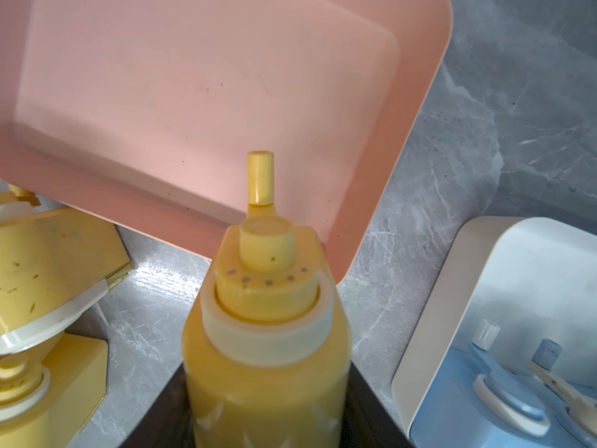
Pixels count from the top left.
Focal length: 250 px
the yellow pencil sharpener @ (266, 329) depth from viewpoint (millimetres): 55
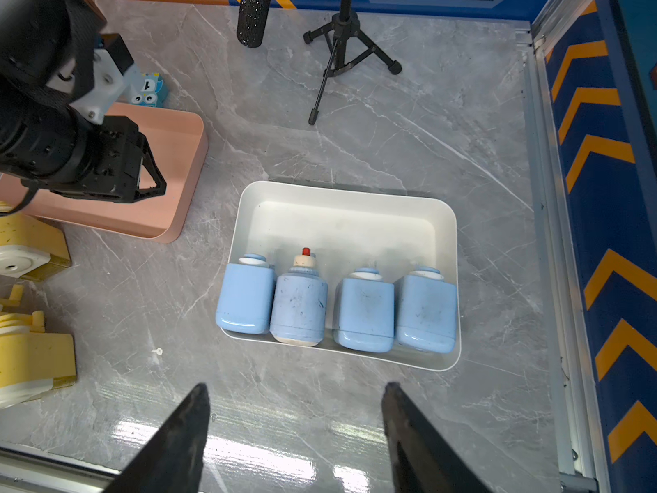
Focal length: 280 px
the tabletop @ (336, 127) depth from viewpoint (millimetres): 435
